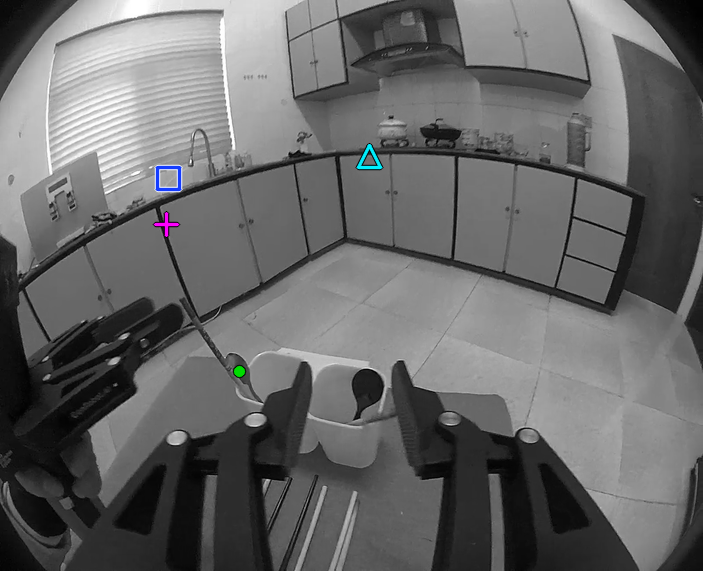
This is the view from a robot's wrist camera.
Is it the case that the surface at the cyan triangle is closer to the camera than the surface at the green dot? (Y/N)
N.
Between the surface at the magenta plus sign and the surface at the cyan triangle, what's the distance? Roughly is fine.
140cm.
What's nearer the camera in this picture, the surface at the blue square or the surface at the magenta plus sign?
The surface at the magenta plus sign.
